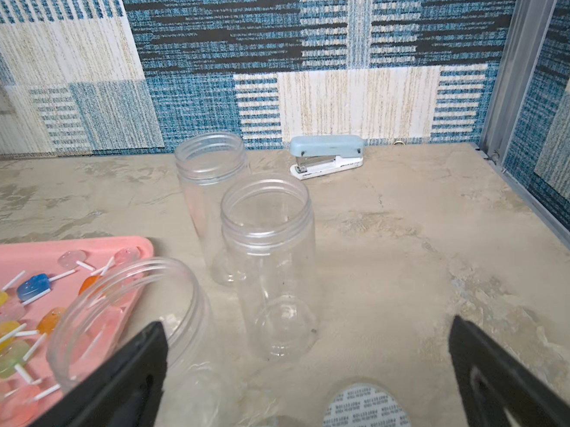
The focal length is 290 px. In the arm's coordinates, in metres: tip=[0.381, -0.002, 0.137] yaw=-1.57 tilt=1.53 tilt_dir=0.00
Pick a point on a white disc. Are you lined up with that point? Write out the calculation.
White disc: at (366, 413)
Spot straight below the gripper: below the picture
Offset right in the picture: about 0.029 m
Offset up in the picture: about 0.029 m
Picture right, in the arm's axes = (cos(yaw), sin(yaw)) = (cos(-1.57), sin(-1.57)) = (0.001, -1.000)
Picture up, in the arm's axes = (-sin(yaw), cos(yaw)) = (1.000, 0.001)
Move = offset right * picture right + offset up * picture up = 0.029 * (0.001, -1.000) + 0.029 * (1.000, 0.001) = (0.029, -0.029) m
Goal = tip + move = (0.381, -0.002) + (0.029, -0.029) = (0.410, -0.031) m
Length of the move = sqrt(0.029^2 + (-0.029)^2) = 0.041 m
Lined up (within 0.02 m)? 0.041 >= 0.02, so no
